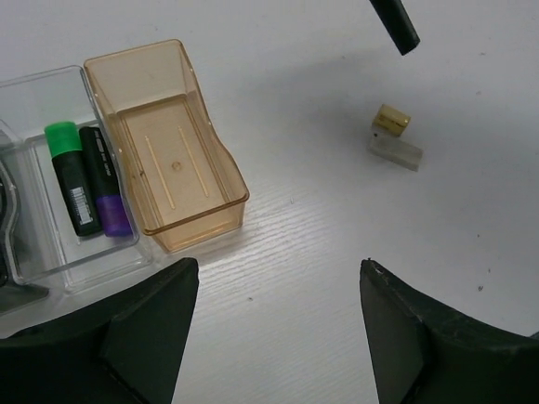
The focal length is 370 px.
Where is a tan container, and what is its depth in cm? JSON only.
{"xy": [189, 194], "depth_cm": 33.2}
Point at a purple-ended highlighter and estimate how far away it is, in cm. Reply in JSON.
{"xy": [99, 169], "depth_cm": 30.9}
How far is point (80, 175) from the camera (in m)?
0.306
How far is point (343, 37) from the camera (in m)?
0.418
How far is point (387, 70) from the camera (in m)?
0.411
